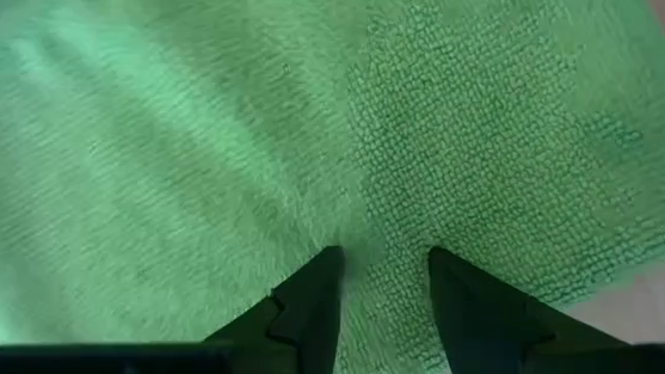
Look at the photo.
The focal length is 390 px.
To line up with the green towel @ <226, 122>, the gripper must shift left.
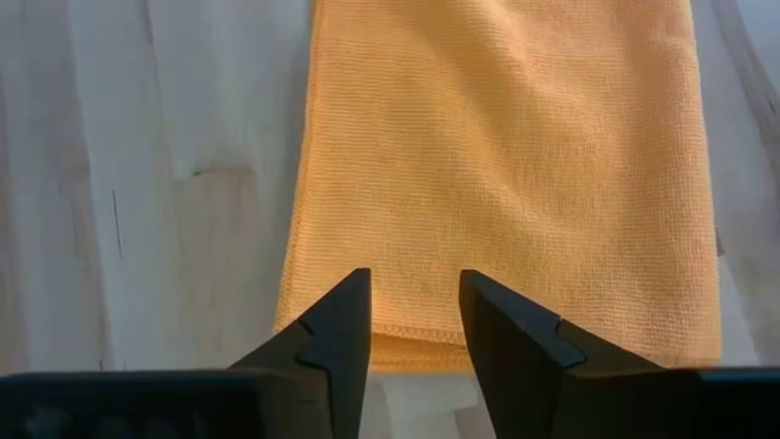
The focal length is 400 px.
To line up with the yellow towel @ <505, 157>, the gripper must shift right.
